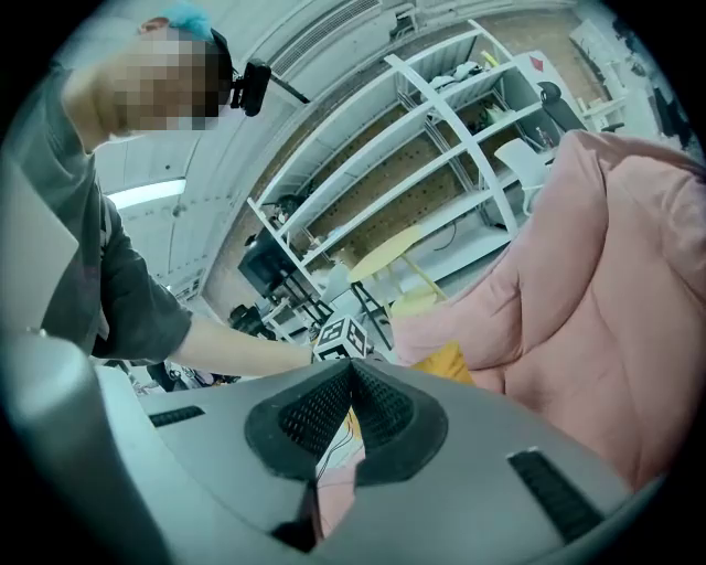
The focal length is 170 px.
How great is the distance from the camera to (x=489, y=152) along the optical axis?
1241 mm

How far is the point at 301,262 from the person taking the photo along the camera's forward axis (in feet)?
5.88

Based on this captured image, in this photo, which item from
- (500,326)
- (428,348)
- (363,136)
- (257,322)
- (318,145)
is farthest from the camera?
(257,322)

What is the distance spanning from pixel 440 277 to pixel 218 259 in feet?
13.74

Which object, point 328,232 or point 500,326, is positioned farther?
point 328,232

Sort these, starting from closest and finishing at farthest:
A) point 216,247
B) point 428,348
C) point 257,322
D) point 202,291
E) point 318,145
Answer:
point 428,348
point 318,145
point 257,322
point 216,247
point 202,291

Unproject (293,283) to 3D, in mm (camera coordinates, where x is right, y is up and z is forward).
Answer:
(-900, -57, 2434)

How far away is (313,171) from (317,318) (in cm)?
216.2

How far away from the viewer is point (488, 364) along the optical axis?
345mm

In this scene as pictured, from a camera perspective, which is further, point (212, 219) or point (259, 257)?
point (212, 219)

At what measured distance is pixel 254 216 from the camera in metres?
2.42

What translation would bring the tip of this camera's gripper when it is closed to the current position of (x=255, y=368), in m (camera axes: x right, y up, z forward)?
(-0.172, -0.109, 0.151)

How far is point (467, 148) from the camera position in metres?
0.93

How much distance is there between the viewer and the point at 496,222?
4.695 feet

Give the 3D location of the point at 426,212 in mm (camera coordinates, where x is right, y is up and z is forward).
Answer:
(844, 778, 1778)

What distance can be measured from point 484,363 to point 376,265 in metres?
0.70

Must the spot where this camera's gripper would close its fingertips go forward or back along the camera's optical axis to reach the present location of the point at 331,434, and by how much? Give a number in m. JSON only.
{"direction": "back", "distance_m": 0.022}

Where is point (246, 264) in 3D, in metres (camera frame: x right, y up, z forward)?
(-1.645, 0.230, 2.306)

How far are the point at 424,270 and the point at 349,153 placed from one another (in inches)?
63.21

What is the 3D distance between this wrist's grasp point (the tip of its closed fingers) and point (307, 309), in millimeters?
2602

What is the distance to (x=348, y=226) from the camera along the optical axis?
1494 millimetres

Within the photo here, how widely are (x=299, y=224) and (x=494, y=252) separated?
2162 millimetres

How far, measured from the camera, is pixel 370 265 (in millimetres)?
1043

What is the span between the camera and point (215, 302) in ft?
13.02

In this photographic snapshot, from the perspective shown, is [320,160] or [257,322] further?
[257,322]

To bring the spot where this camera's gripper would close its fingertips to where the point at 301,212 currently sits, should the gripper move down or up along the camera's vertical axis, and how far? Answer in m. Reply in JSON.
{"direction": "up", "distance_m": 0.702}

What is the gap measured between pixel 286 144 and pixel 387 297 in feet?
7.91
